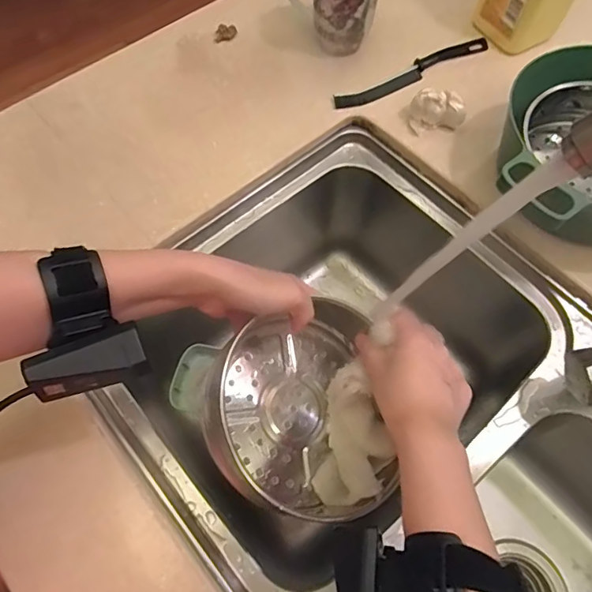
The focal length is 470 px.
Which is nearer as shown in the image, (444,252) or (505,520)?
(444,252)

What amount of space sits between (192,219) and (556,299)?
38.7 cm

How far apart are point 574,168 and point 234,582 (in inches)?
14.76

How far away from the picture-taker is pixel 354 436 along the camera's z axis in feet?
1.301

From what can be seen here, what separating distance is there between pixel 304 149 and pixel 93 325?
34.3 centimetres

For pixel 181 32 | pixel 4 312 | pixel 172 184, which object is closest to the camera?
pixel 4 312

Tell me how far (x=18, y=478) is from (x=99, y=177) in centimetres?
31.2

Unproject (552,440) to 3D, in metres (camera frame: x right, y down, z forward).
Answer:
(0.363, 0.205, 0.661)

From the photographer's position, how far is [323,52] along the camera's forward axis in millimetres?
608

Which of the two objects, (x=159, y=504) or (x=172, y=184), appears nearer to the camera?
(x=159, y=504)

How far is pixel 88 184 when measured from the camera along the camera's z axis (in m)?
0.517

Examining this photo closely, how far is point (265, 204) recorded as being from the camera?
539 millimetres

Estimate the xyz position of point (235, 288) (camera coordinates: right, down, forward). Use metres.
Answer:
(-0.044, -0.005, 0.341)

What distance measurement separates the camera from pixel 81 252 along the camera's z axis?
305 millimetres

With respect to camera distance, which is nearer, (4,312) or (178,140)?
(4,312)

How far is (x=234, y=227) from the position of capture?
1.725 ft

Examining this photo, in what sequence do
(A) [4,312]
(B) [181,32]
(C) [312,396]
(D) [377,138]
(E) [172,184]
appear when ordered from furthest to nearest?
(B) [181,32], (D) [377,138], (E) [172,184], (C) [312,396], (A) [4,312]

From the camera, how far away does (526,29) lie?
581 millimetres

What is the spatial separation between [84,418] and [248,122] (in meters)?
0.366

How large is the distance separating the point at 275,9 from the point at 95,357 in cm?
56.9

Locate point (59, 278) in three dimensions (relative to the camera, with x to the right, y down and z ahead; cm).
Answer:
(-14.8, -1.1, 29.2)

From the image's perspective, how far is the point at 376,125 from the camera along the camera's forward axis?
1.839 ft

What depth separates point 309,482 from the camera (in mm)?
394
